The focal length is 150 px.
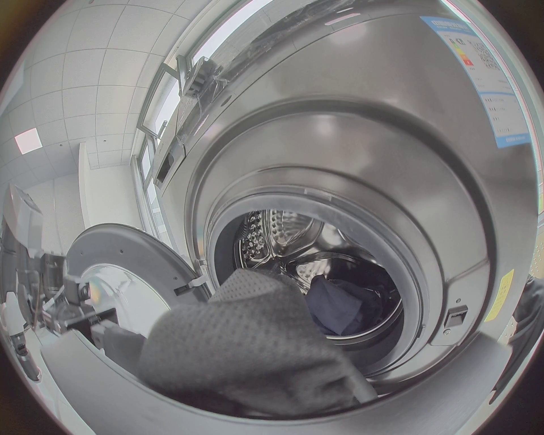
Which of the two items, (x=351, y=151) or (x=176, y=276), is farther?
(x=176, y=276)

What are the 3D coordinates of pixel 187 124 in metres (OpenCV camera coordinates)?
(-0.118, -0.129, 0.167)

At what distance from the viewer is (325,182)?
0.356 feet

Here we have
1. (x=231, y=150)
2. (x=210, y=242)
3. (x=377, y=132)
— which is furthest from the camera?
(x=210, y=242)

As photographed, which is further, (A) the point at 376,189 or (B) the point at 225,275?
(B) the point at 225,275

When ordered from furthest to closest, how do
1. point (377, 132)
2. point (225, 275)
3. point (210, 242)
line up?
point (225, 275) > point (210, 242) > point (377, 132)

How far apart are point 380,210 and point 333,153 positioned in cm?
5.3

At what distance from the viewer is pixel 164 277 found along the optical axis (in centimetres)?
23.7

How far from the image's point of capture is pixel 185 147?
0.628 feet

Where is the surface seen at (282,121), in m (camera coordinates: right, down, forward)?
(0.009, -0.081, 0.111)

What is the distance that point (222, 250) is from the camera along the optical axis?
0.797ft

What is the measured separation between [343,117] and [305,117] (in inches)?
1.17

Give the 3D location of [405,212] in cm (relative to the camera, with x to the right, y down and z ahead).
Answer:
(9.3, -0.3, 8.0)

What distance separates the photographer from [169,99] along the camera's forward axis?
148.5cm

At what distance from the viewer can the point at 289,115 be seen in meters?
0.10

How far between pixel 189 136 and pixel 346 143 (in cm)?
19.9

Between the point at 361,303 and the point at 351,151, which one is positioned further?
the point at 361,303

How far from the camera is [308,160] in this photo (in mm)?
113

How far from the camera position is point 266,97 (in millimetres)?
105

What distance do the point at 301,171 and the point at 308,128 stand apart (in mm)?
35

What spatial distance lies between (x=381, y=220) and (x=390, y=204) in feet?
0.04

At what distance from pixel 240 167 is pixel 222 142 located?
0.04 m

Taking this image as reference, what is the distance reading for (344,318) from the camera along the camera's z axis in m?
0.24
